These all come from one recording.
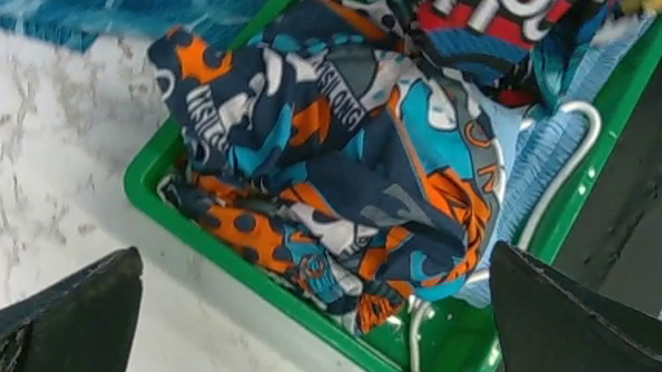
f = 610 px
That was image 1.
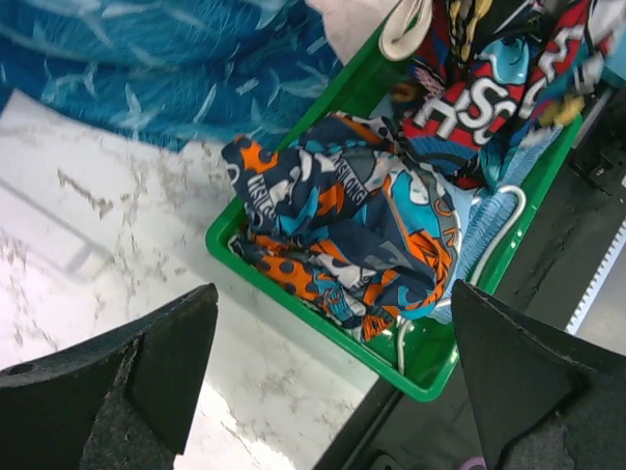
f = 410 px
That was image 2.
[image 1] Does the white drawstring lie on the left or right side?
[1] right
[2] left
1
